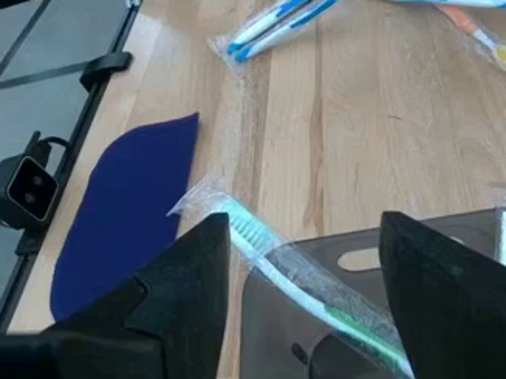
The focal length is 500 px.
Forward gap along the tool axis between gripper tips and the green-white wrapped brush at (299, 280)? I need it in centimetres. 8.9
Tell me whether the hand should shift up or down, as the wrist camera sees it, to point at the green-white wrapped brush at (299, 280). down
